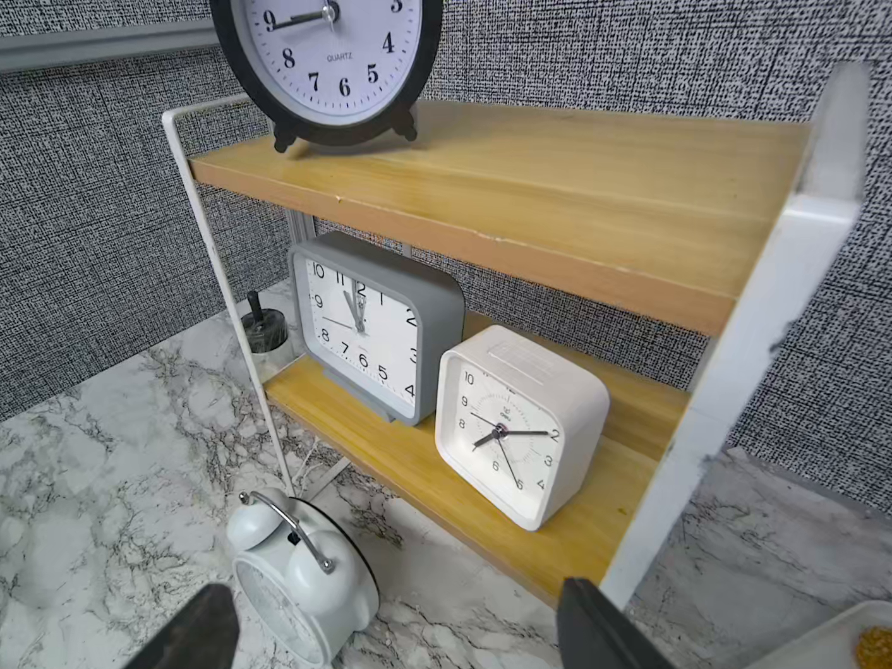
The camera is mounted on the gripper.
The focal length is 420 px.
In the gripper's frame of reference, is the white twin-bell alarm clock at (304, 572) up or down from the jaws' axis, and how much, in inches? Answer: Down 6.0 inches
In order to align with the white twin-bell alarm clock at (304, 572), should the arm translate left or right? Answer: Left
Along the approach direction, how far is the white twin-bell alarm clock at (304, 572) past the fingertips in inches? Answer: 5.2 inches
